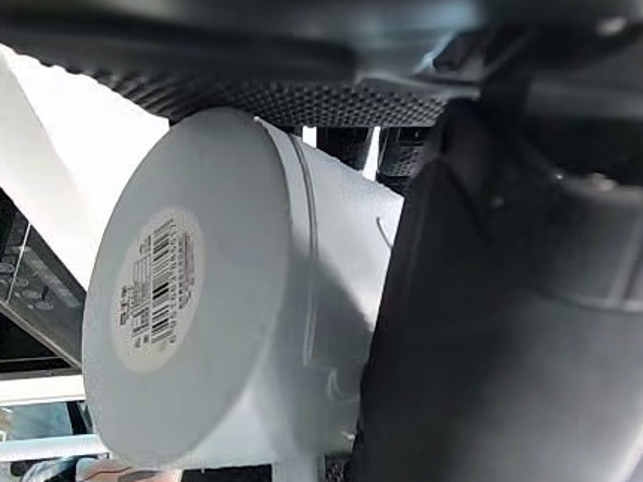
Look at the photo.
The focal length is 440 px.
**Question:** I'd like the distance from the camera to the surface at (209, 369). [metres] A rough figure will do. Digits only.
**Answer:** 0.07

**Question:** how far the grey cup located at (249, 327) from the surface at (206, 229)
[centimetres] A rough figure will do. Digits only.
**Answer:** 2

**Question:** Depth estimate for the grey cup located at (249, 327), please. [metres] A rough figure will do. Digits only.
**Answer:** 0.07

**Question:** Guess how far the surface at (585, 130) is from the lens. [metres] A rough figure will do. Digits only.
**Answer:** 0.05

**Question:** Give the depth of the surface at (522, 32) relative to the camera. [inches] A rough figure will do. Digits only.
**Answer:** 2

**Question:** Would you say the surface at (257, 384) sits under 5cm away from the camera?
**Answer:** No

